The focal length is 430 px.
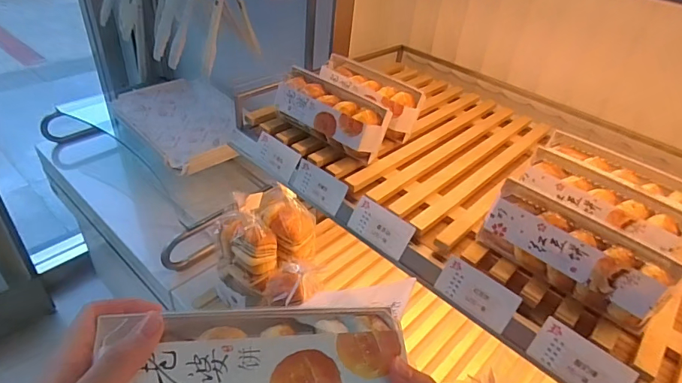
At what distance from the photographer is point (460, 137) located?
0.753 m

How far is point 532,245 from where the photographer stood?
0.470 metres

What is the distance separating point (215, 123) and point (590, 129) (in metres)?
0.898

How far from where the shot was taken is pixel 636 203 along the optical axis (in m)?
0.503

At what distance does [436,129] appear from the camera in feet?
2.522

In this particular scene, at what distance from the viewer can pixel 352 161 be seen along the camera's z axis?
0.655 meters

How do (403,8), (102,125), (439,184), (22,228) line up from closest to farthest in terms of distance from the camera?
(439,184), (403,8), (102,125), (22,228)

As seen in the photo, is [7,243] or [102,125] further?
[7,243]

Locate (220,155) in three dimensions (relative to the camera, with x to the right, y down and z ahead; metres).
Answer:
(-0.301, -0.091, 1.080)

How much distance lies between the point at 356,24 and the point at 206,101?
0.513 metres

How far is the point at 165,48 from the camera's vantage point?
3.047ft

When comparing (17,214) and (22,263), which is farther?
(17,214)

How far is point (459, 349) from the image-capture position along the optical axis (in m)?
0.814

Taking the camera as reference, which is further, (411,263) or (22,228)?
(22,228)

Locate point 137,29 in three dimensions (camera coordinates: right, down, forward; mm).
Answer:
(-612, -487, 1305)

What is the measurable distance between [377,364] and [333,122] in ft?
1.394

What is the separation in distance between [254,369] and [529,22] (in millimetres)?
777

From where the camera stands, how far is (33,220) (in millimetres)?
1980

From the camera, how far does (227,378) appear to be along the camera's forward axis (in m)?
0.236

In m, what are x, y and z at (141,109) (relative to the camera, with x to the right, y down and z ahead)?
(-0.540, -0.223, 1.172)

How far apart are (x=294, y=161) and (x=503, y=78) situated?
1.582 feet

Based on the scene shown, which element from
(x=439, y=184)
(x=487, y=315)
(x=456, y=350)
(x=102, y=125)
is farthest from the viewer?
(x=102, y=125)

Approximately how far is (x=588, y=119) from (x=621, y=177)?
0.275 m
